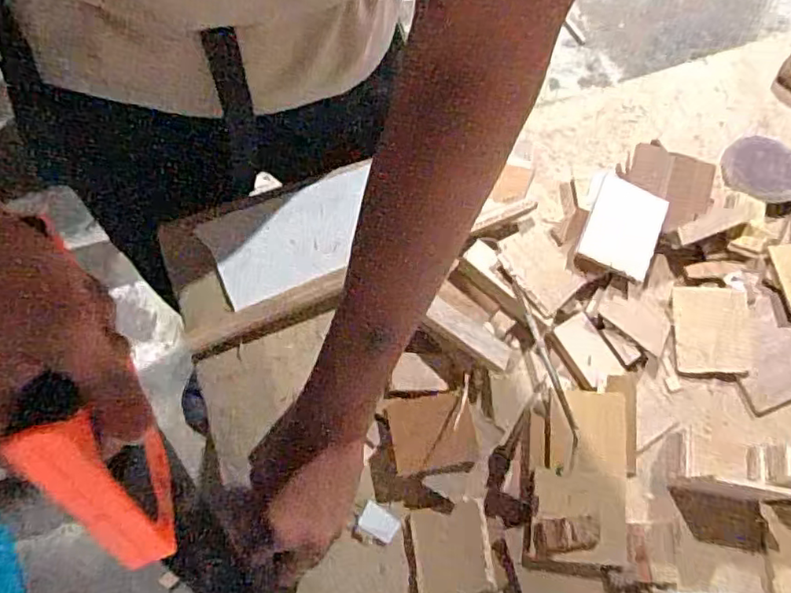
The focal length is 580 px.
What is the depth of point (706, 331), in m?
0.553
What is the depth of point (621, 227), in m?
0.537
